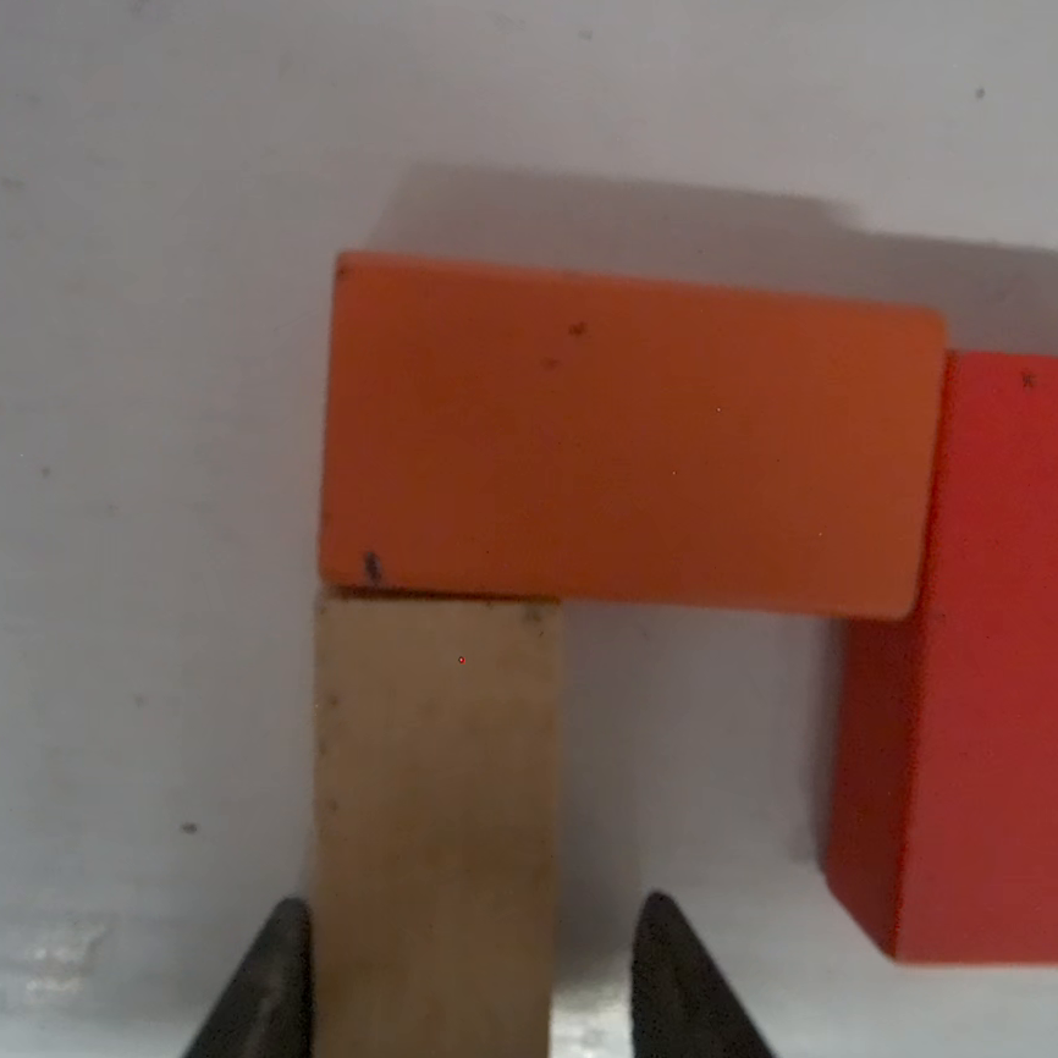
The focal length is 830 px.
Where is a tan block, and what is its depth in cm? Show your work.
Position in the image: (434, 830)
Opposite edges: (308, 902), (556, 908)
Span in the image = √((556 - 308)² + (908 - 902)²) = 248 px
Physical span ≈ 2.5 cm
Depth = focal length × physical span / span in the image = 830 × 2.5 / 248 = 8.4 cm
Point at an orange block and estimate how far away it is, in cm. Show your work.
Position in the image: (624, 436)
Opposite edges: (325, 421), (932, 461)
Span in the image = √((932 - 325)² + (461 - 421)²) = 608 px
Physical span ≈ 5.9 cm
Depth = focal length × physical span / span in the image = 830 × 5.9 / 608 = 8.1 cm
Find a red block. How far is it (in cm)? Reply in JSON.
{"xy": [1018, 663], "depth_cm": 8.3}
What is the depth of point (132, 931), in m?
0.095
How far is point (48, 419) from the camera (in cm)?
8.8
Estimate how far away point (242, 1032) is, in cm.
7.4
